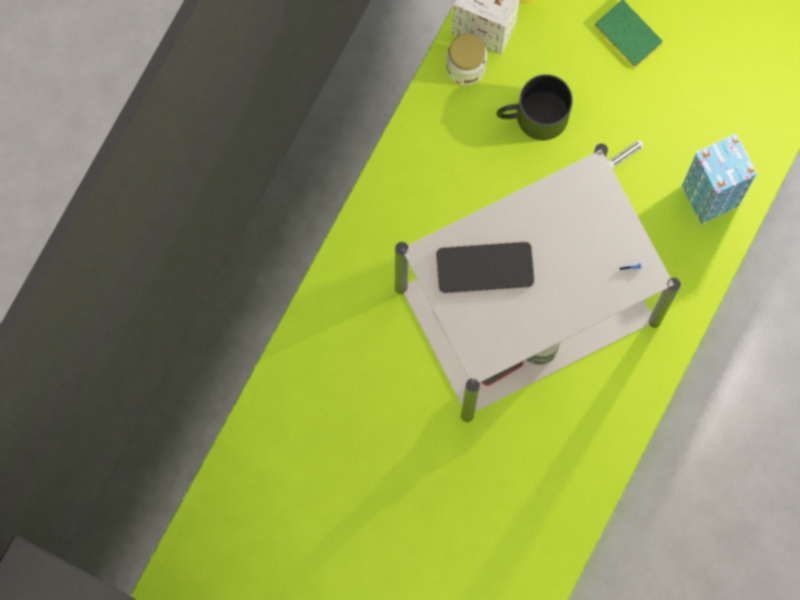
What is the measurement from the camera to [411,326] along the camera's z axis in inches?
171.52

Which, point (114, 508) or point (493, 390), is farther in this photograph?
point (114, 508)

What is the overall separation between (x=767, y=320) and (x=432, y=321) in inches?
42.02

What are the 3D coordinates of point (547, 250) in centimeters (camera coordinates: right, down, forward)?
(22.2, -7.5, 407.7)

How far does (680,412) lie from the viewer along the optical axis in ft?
16.93

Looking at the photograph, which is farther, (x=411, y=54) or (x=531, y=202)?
(x=411, y=54)

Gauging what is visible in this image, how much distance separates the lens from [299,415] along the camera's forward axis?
4.33 m

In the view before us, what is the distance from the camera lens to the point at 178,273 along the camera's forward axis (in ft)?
15.70

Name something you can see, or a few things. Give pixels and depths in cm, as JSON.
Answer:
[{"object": "screwdriver", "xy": [625, 154], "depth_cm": 439.9}, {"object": "sponge", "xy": [628, 34], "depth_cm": 442.7}]

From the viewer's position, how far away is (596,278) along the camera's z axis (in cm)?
406.9

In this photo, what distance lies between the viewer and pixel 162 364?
5098 mm

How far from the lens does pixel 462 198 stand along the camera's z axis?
14.430ft

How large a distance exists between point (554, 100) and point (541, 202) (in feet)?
1.25

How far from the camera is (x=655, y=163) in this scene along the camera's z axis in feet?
14.47

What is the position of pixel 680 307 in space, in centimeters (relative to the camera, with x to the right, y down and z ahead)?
(45.2, 1.2, 436.4)

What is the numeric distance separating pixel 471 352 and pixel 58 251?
0.65 metres

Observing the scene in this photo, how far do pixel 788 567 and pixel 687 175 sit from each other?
3.566 feet

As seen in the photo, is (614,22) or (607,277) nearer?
(607,277)
